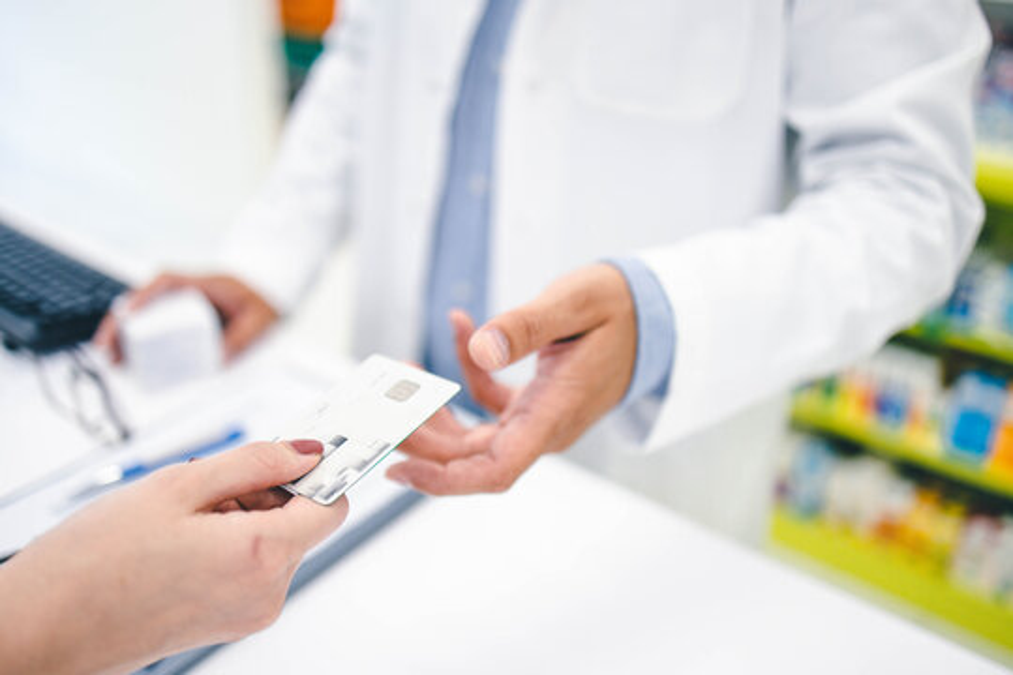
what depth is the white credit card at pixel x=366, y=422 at Estimated at 375 mm.
